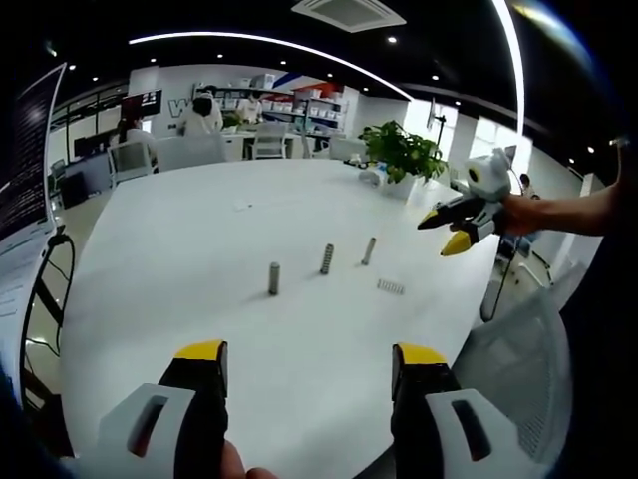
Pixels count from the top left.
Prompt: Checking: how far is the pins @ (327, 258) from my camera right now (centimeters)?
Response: The depth is 35.6 centimeters.

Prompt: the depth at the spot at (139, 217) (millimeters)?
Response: 438 millimeters or so.

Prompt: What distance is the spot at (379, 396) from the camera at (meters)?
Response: 0.198 meters.

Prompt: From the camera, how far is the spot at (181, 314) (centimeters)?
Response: Somewhere near 24.8 centimeters.

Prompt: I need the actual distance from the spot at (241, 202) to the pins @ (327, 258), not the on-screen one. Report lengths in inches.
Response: I get 14.3 inches.

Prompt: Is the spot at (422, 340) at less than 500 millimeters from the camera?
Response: Yes

